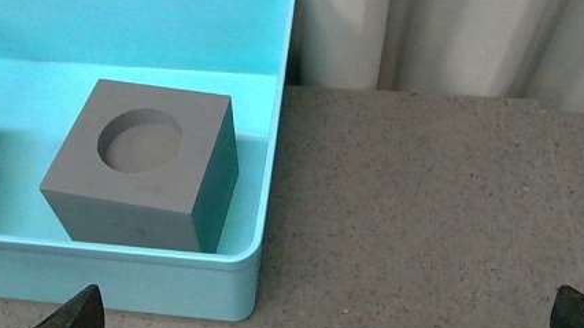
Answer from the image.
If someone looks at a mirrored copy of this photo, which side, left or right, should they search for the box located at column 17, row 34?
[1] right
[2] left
1
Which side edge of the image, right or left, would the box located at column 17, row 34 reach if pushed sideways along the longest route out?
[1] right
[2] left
1
